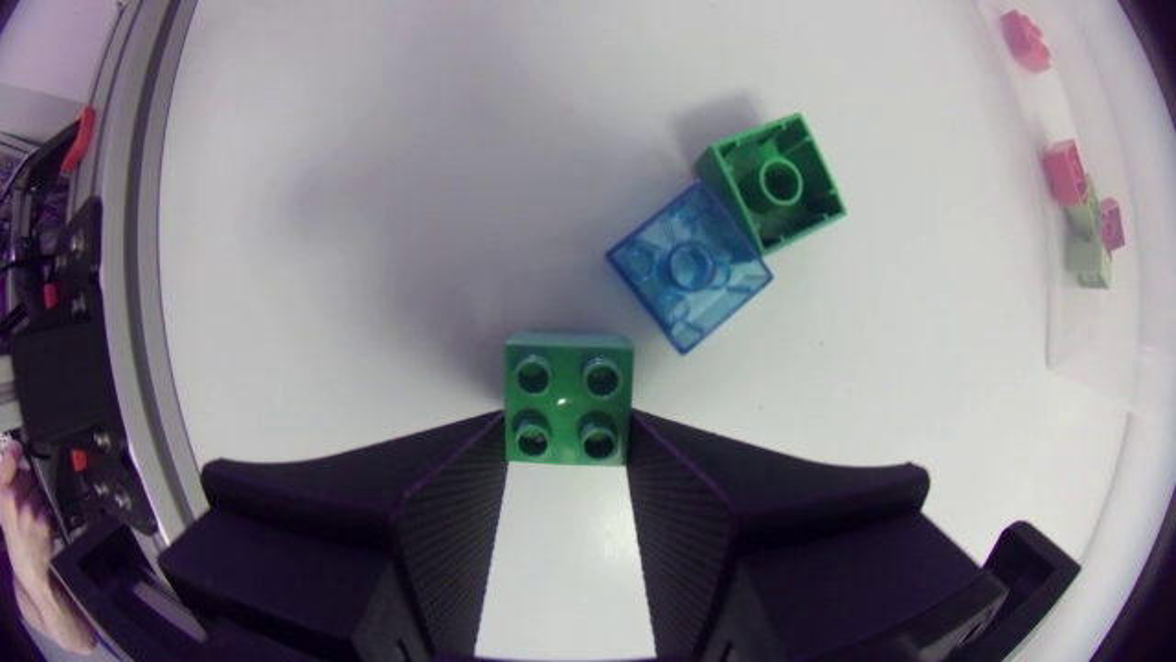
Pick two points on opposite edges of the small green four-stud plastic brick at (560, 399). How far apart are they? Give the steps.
True size ≈ 2.9 cm
Endpoints: (504, 399), (631, 399)
Apparent size = 631 - 504 = 127 px
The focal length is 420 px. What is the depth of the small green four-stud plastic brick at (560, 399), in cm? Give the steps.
Distance from the camera = focal length * true size / apparent size = 420 * 2.9 / 127 = 9.6 cm
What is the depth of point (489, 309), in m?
0.124
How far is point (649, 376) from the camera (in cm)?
12.3
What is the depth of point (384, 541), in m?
0.039
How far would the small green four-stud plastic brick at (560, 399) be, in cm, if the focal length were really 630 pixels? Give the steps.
Distance from the camera = focal length * true size / apparent size = 630 * 2.9 / 127 = 14.4 cm
